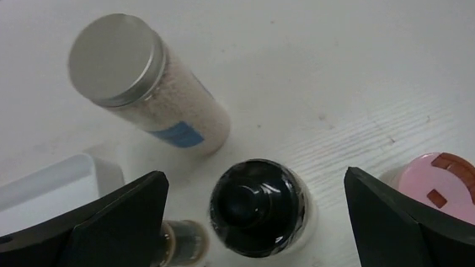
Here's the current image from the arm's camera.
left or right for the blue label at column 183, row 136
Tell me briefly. Left, that's it.
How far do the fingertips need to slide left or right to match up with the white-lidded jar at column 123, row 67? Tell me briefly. Looks like 0.077 meters left.
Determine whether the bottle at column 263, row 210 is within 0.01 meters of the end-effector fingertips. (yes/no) No.
